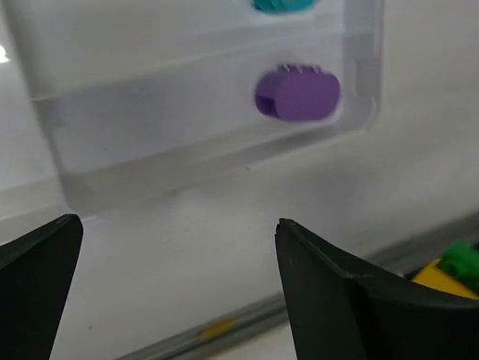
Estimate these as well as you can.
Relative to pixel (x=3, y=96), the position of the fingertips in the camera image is lower.
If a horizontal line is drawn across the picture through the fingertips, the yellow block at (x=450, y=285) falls below it.
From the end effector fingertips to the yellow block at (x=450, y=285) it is 177 mm.
